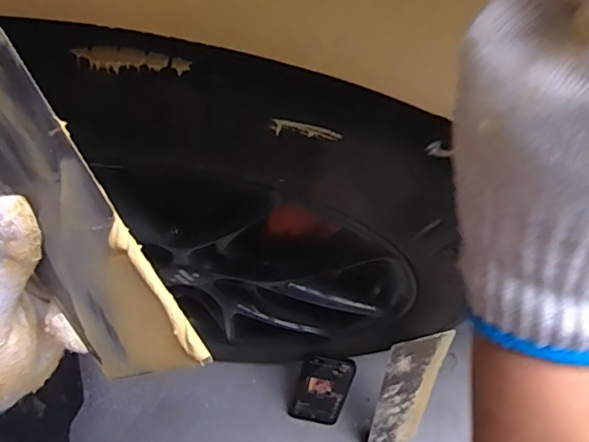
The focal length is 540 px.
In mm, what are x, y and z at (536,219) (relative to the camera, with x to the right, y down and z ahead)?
(61, 0, 142)

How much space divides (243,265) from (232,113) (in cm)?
28.8

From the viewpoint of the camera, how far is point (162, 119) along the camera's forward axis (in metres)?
0.361

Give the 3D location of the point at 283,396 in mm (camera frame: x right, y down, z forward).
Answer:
(-19, 298, 925)

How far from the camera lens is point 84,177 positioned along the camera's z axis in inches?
7.61

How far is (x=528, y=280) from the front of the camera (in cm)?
15.7

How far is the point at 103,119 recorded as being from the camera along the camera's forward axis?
37.2 centimetres

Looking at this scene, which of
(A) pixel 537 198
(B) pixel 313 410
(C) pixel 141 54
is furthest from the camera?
(B) pixel 313 410

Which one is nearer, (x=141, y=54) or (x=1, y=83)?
(x=1, y=83)

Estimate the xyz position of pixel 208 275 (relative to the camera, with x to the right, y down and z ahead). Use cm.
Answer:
(-10.4, 6.6, 64.9)

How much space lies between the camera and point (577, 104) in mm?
123

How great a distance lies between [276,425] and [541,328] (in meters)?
0.820

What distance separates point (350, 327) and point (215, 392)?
31.4 cm

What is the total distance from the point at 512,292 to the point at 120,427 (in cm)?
86.3

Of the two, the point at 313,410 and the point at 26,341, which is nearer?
the point at 26,341

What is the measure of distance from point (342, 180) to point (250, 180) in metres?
0.069

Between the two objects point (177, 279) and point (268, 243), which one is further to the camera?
point (177, 279)

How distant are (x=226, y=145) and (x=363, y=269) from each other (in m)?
0.241

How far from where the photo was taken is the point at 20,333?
243mm

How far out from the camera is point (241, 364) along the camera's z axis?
3.081 feet

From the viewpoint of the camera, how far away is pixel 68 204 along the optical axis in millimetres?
203

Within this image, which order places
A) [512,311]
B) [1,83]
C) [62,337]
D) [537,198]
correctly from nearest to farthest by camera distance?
[537,198] → [512,311] → [1,83] → [62,337]

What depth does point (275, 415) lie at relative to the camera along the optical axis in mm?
916
